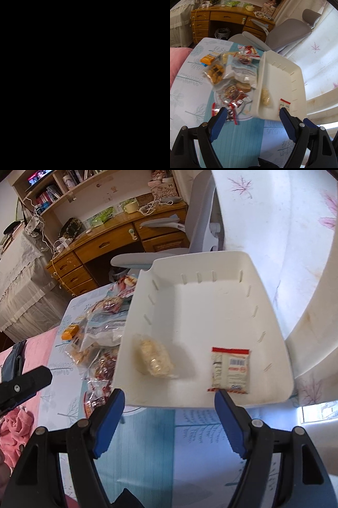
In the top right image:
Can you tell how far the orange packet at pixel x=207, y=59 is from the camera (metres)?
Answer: 0.265 m
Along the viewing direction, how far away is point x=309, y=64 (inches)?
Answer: 16.0 in
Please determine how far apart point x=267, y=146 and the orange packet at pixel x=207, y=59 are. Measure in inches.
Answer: 16.8 in
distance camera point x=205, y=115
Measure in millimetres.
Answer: 226 mm
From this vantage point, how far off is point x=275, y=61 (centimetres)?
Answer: 41.6 cm
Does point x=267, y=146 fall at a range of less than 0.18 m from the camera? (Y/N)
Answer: N
